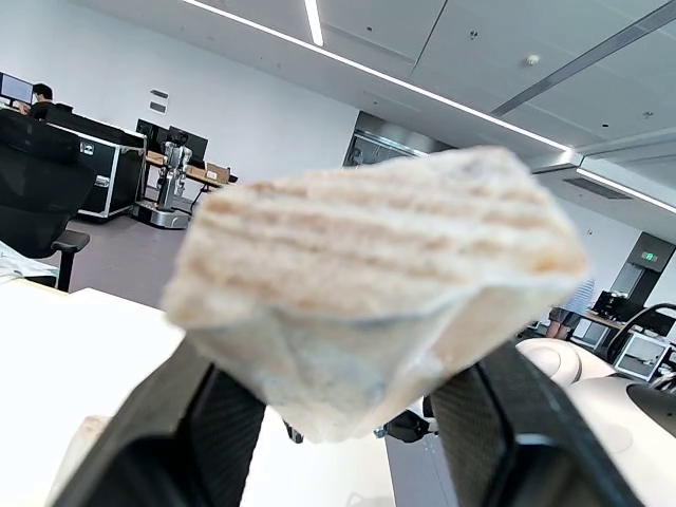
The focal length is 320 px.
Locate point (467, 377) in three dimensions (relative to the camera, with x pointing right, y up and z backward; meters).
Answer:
(0.024, -0.020, -0.062)

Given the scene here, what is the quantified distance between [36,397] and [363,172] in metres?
0.575

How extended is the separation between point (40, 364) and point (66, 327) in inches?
4.47

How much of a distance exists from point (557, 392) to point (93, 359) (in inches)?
25.68

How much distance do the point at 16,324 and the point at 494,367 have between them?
0.753 m

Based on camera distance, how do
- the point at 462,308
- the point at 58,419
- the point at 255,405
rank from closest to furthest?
the point at 462,308 < the point at 255,405 < the point at 58,419

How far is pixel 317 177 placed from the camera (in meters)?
0.063

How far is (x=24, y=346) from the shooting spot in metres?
0.495

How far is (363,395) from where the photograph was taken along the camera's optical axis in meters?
0.063

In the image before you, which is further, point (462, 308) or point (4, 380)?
point (4, 380)

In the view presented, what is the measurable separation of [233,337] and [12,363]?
62.4 cm

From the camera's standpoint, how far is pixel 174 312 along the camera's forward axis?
5.4 centimetres

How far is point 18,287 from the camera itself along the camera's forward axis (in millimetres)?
629

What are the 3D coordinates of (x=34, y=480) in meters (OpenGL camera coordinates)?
(-0.326, -0.215, -0.326)

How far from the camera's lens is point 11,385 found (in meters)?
0.422

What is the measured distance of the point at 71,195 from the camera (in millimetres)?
1436

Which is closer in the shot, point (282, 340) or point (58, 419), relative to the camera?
point (282, 340)

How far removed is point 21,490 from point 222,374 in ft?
1.447

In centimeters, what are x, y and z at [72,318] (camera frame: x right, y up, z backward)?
(-50.9, -7.9, -59.7)

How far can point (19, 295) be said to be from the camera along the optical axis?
0.609 meters

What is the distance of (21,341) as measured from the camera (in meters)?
0.502

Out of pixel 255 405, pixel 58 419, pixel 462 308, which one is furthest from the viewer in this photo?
pixel 58 419

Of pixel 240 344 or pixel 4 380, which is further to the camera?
pixel 4 380
